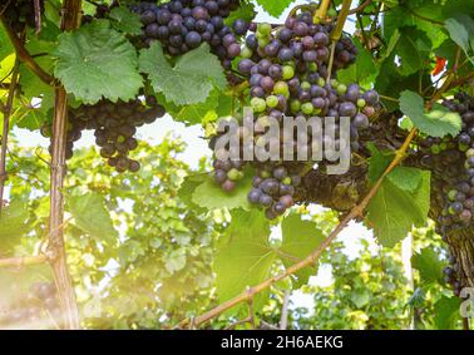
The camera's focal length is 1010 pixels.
<question>Could you estimate how far the grape stem at pixel [314, 254] is from the camera? Round it.</question>
<answer>around 43 inches</answer>
<question>Could you estimate how far the green leaf at pixel [243, 256] is from the camera? Round it.</question>
<answer>around 49 inches</answer>
<question>Could you estimate how far the bunch of grapes at pixel [294, 93] is from the camera? Round it.</question>
<answer>around 39 inches</answer>
<question>Could you estimate how far the point at [6, 218] is from the camera? Round it.</question>
<answer>around 45 inches</answer>
<question>Could you estimate how far the point at [5, 246] is from the camera? Round it.</question>
<answer>around 46 inches</answer>
<question>Could you estimate how far the point at [306, 186] is from the camera? Round it.</question>
<answer>around 51 inches</answer>
<question>how far apart the point at [5, 246] and the green leaf at pixel [243, 256]
Round it.</question>
<answer>around 11 inches</answer>
